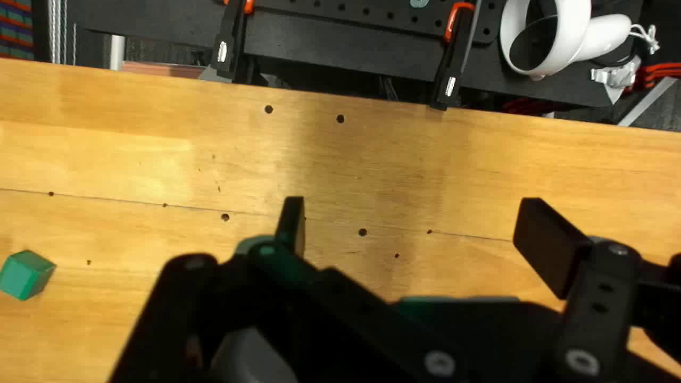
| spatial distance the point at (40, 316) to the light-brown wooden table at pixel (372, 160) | 18.1 in. |
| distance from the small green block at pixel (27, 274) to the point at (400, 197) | 17.7 in. |
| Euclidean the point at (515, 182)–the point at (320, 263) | 10.1 in. |
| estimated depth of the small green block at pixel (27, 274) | 18.1 in. |
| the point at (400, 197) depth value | 18.6 in. |
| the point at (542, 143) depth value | 18.4 in. |
